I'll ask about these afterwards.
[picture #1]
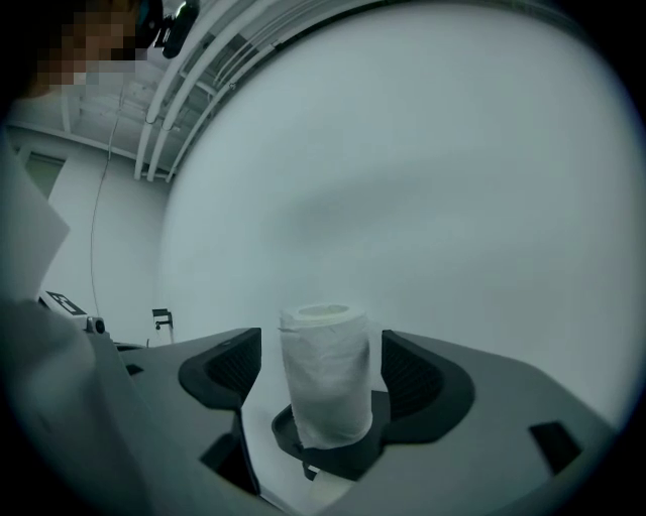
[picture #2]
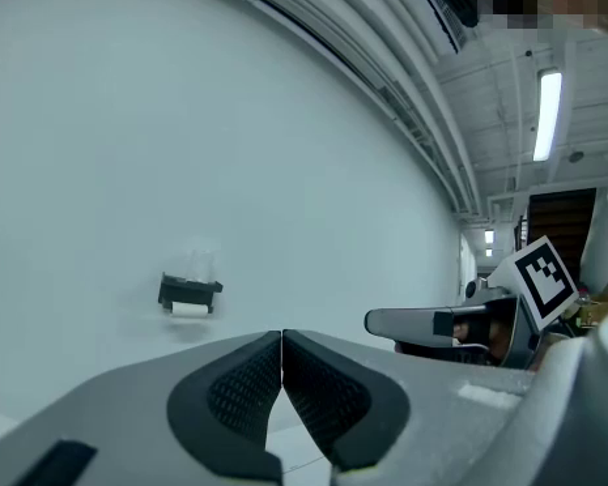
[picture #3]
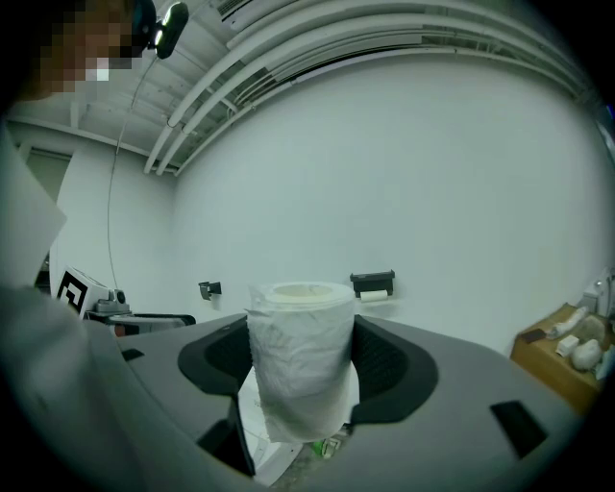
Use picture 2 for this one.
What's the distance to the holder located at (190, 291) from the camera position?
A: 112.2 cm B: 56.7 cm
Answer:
B
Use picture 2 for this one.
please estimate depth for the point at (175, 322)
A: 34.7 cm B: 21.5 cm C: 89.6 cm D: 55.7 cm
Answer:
D
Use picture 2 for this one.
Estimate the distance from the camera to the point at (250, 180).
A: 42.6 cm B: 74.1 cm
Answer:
B
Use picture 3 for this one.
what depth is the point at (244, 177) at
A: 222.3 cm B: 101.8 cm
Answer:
B
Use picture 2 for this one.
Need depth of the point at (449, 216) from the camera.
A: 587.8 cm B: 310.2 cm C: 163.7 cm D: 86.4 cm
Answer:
B
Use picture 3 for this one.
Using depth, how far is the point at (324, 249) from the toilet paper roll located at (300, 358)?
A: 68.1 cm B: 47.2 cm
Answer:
A
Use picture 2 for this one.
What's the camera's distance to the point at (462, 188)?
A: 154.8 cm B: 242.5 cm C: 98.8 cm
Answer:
B
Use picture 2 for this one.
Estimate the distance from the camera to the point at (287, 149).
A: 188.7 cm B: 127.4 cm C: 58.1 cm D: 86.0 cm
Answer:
D
